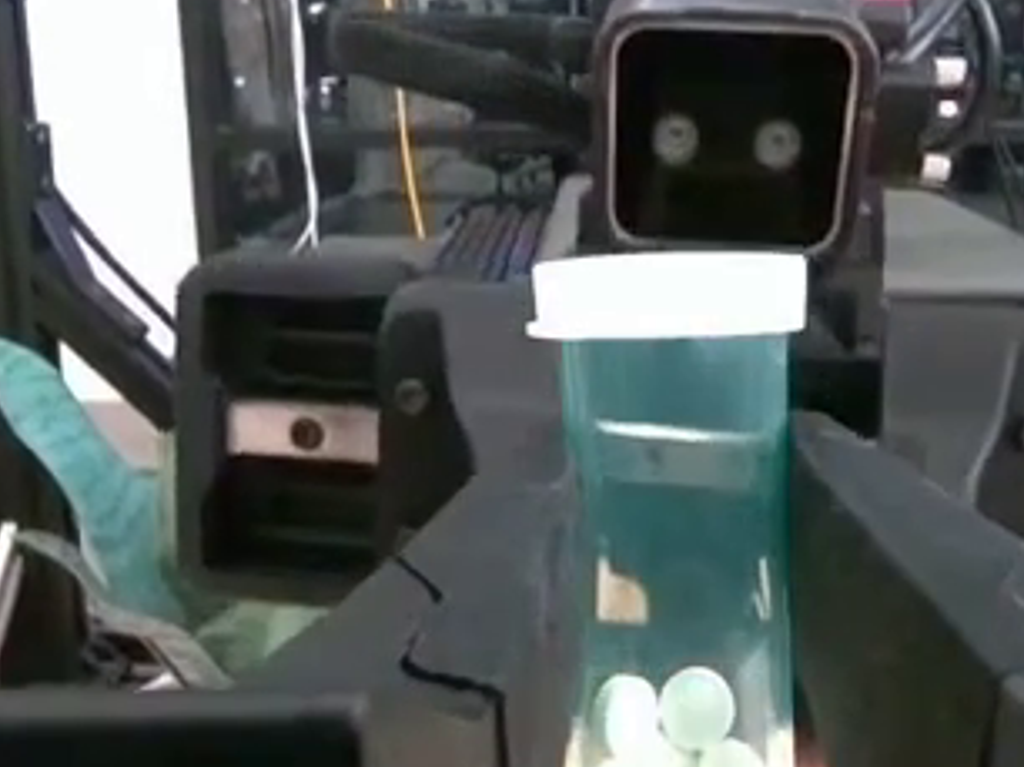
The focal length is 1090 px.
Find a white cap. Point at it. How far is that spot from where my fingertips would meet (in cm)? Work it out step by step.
Where the fingertips would meet: at (689, 458), depth ≈ 10.9 cm
White cap: at (617, 296), depth ≈ 9.8 cm
Ahead = object depth − fingertip depth = 9.8 − 10.9 = -1.1 cm
Right of the fingertips ≈ -0.8 cm
Down from the fingertips ≈ -1.6 cm
Total distance = √(ahead² + right² + down²) = √((-1.1)² + (-0.8)² + (-1.6)²) = 2.1 cm
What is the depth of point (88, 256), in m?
0.516
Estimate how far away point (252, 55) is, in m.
3.677
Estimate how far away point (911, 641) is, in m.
0.070
